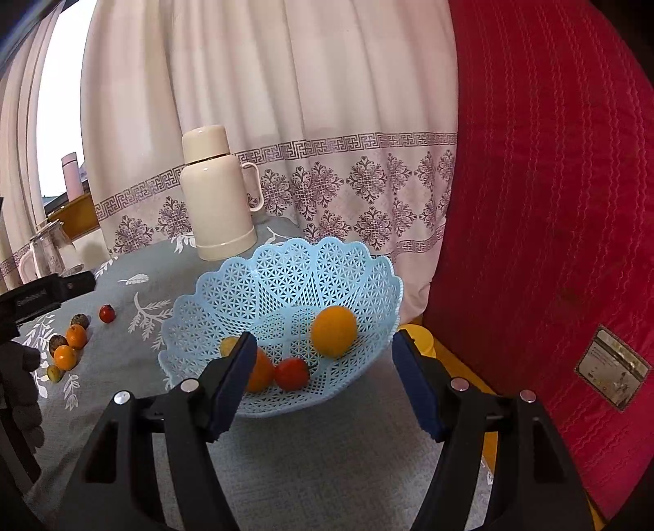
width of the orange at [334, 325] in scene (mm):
37
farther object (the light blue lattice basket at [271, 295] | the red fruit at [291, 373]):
light blue lattice basket
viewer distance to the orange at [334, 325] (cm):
19.6
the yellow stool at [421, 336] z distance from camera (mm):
978
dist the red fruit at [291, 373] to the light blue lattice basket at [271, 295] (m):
0.129
